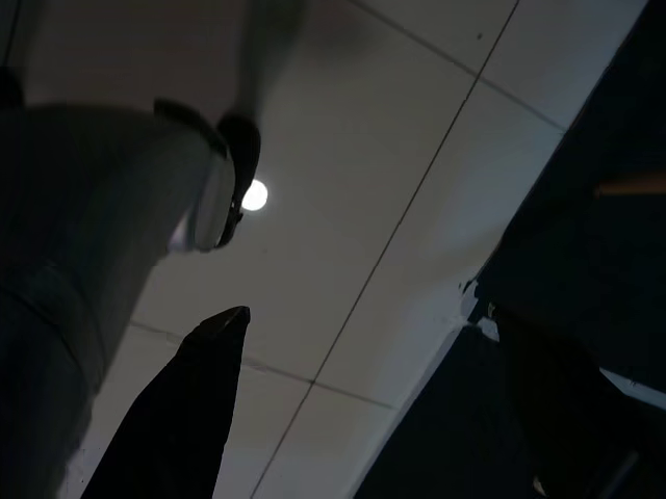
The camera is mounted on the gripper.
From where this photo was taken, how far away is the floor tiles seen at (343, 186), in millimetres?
606mm.
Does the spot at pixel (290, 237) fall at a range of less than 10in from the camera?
no
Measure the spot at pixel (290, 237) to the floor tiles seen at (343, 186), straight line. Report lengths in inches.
Roughly 4.2in in a straight line.
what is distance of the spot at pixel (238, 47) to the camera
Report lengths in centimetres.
Roughly 52.9cm from the viewpoint.
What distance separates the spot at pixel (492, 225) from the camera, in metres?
It's 0.646m away.
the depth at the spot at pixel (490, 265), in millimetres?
The depth is 666mm.
